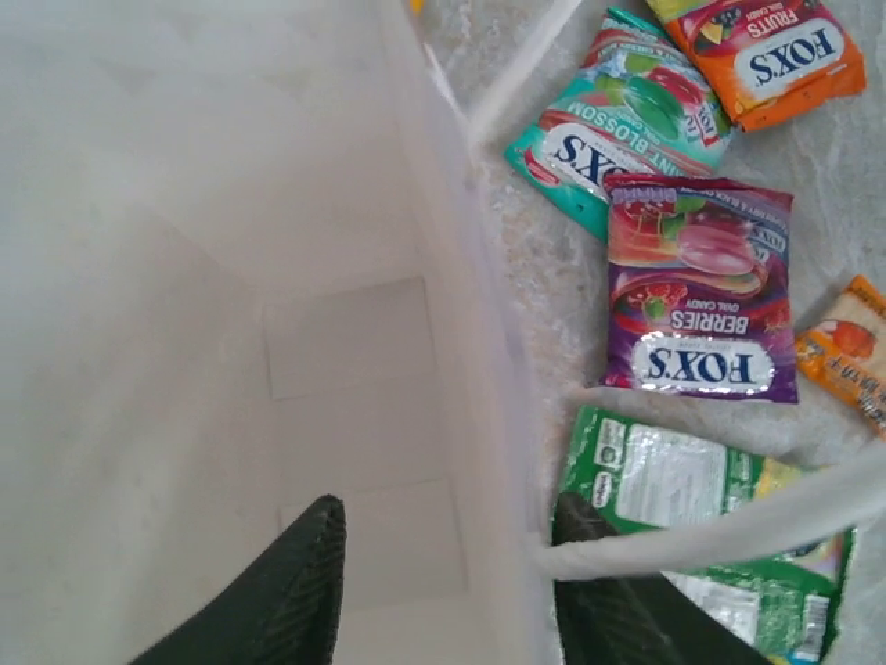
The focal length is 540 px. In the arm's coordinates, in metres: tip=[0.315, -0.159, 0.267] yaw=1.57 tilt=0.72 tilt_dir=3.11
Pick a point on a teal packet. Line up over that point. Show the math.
Teal packet: pixel (638, 111)
Going straight down, the gripper lands at: (438, 483)
Gap right in the picture ≈ 0.138 m
Gap up in the picture ≈ 0.241 m
Picture right, in the arm's axes = (cos(yaw), sin(yaw)) = (cos(1.57), sin(1.57)) = (0.001, 1.000)
Picture up, in the arm's axes = (-sin(yaw), cos(yaw)) = (-1.000, 0.001)
Move = gap right × picture right + gap up × picture up = 0.138 × (0.001, 1.000) + 0.241 × (-1.000, 0.001) = (-0.241, 0.138) m
Target = tip + move = (0.315, -0.159) + (-0.241, 0.138) = (0.074, -0.021) m
Length of the move = √((-0.241)² + 0.138²) = 0.278 m
Lined up before the move (within 0.02 m)? 0.278 ≥ 0.02, so no
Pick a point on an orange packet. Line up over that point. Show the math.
Orange packet: pixel (841, 353)
Going straight down, the gripper lands at: (438, 483)
Gap right in the picture ≈ 0.264 m
Gap up in the picture ≈ 0.078 m
Picture right, in the arm's axes = (cos(yaw), sin(yaw)) = (cos(1.57), sin(1.57)) = (0.001, 1.000)
Picture up, in the arm's axes = (-sin(yaw), cos(yaw)) = (-1.000, 0.001)
Move = gap right × picture right + gap up × picture up = 0.264 × (0.001, 1.000) + 0.078 × (-1.000, 0.001) = (-0.078, 0.264) m
Target = tip + move = (0.315, -0.159) + (-0.078, 0.264) = (0.237, 0.105) m
Length of the move = √((-0.078)² + 0.264²) = 0.275 m
Lined up before the move (within 0.02 m)? 0.275 ≥ 0.02, so no
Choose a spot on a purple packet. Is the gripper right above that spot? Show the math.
Purple packet: pixel (699, 305)
Going straight down, the gripper lands at: (438, 483)
Gap right in the picture ≈ 0.162 m
Gap up in the picture ≈ 0.104 m
Picture right, in the arm's axes = (cos(yaw), sin(yaw)) = (cos(1.57), sin(1.57)) = (0.001, 1.000)
Picture up, in the arm's axes = (-sin(yaw), cos(yaw)) = (-1.000, 0.001)
Move = gap right × picture right + gap up × picture up = 0.162 × (0.001, 1.000) + 0.104 × (-1.000, 0.001) = (-0.104, 0.162) m
Target = tip + move = (0.315, -0.159) + (-0.104, 0.162) = (0.211, 0.003) m
Length of the move = √((-0.104)² + 0.162²) = 0.193 m
Lined up (within 0.02 m)? 0.193 ≥ 0.02, so no
